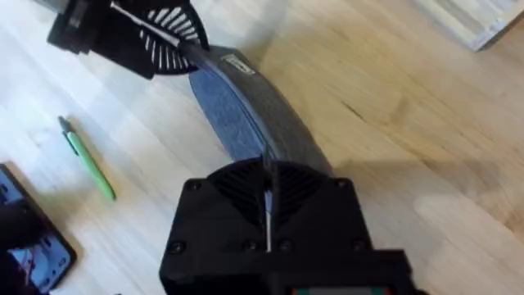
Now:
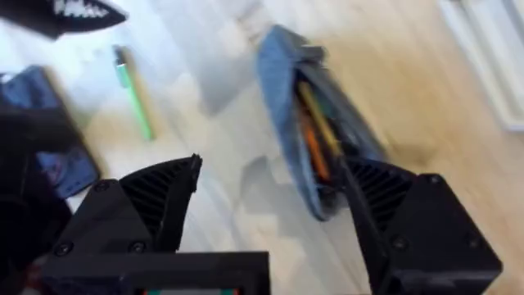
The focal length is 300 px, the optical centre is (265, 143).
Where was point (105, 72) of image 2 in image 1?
[59, 149]
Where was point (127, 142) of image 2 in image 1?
[93, 211]
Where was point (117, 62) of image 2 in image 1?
[66, 132]
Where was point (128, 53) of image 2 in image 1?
[74, 122]
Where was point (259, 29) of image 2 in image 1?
hidden
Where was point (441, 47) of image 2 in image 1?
out of view
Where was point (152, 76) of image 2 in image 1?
[101, 136]
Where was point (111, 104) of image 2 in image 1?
[70, 177]
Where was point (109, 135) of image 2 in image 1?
[75, 210]
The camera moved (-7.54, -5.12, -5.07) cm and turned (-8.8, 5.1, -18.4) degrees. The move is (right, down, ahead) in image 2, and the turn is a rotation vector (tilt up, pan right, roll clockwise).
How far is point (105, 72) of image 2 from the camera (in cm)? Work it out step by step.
Same point in image 1: (59, 149)
Lens distortion: small
Without the rotation = (59, 149) rotated by (8.8, -5.1, 18.4) degrees = (28, 26)
Disparity in x = 28 − 105 = -77 px
Pixels from centre = 28 − 265 = -237 px
Depth = (focal length × move right − pixels from centre × move ahead) / disparity = (300 × (-7.54) − (-237) × (-5.07)) / (-77) = (-2262 − 1201.59) / (-77) = -3463.59 / (-77) = 45.0 cm
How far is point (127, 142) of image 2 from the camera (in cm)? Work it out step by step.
Same point in image 1: (93, 211)
Lens distortion: small
Without the rotation = (93, 211) rotated by (8.8, -5.1, 18.4) degrees = (51, 103)
Disparity in x = 51 − 127 = -76 px
Pixels from centre = 51 − 265 = -214 px
Depth = (focal length × move right − pixels from centre × move ahead) / disparity = (300 × (-7.54) − (-214) × (-5.07)) / (-76) = (-2262 − 1084.98) / (-76) = -3346.98 / (-76) = 44.0 cm
